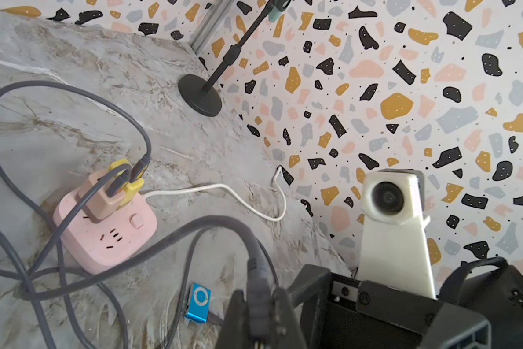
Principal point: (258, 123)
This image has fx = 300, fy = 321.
Starting at the gripper's fingertips, how far do you go along each camera axis (x right, y down, z forward) to get to the pink power strip? Answer in cm as x, y, z. Answer: (-17.2, 6.2, 23.5)
What is the camera-relative position of the blue music player, in cm, with the axes x right, y down, z forward? Answer: (-7.3, 19.6, 39.5)
